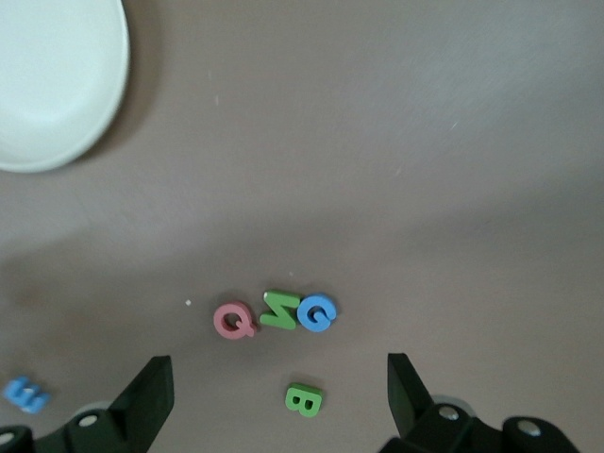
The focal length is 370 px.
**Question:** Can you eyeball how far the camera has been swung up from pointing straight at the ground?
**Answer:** 12°

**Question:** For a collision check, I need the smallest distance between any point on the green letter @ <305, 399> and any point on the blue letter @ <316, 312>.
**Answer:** 5.6 cm

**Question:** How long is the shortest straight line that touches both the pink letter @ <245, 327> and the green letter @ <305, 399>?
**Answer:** 5.6 cm

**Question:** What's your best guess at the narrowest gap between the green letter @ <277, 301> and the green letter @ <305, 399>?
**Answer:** 5.4 cm

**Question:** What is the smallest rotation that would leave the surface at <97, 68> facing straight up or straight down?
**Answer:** 13°

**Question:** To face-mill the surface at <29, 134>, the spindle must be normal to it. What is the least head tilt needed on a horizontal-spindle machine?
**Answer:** 69°

